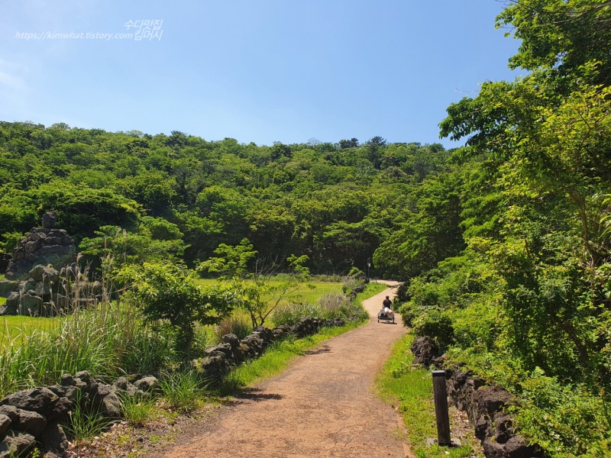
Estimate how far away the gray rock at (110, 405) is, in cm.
592.2
